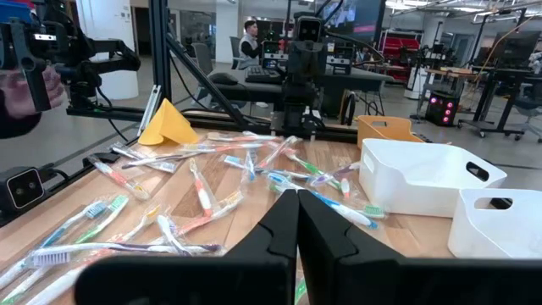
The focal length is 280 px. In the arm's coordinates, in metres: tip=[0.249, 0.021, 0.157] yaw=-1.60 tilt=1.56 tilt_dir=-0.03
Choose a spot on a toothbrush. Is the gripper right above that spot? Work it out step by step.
Toothbrush: pixel (119, 202)
Going straight down, the gripper lands: below the image
Error right in the image ≈ -0.213 m
Error up in the image ≈ 0.238 m
Image right, in the arm's axes = (cos(yaw), sin(yaw)) = (cos(-1.60), sin(-1.60)) = (-0.029, -1.000)
Image up, in the arm's axes = (-sin(yaw), cos(yaw)) = (1.000, -0.029)
Move = error right · image right + error up · image up = -0.213 · (-0.029, -1.000) + 0.238 · (1.000, -0.029) = (0.244, 0.206) m
Goal = tip + move = (0.249, 0.021) + (0.244, 0.206) = (0.493, 0.227) m
Distance to move = √(0.244² + 0.206²) = 0.319 m
Lined up (within 0.02 m)? 0.319 ≥ 0.02, so no
